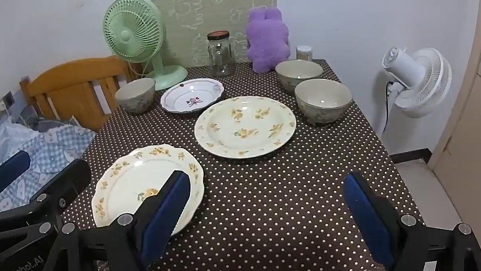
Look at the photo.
**Question:** Suppose a toy car drives from the white floor fan at x=421, y=74 straight to the photo's left side. Does it have to cross the middle of the photo?
**Answer:** yes

**Question:** If the arm slides the white floor fan at x=421, y=74 to the left in the image, does that move it toward or away from the purple plush toy?
**Answer:** toward

**Question:** Which is safer from a crop that removes the top part of the photo, the white floor fan at x=421, y=74 or the green fan at x=133, y=27?
**Answer:** the white floor fan

**Question:** Would the green fan at x=133, y=27 be right of centre in a horizontally flipped copy of this image?
**Answer:** yes

**Question:** In 'from the camera, the purple plush toy is on the ___ of the green fan at x=133, y=27', which option is correct, right or left?
**Answer:** right

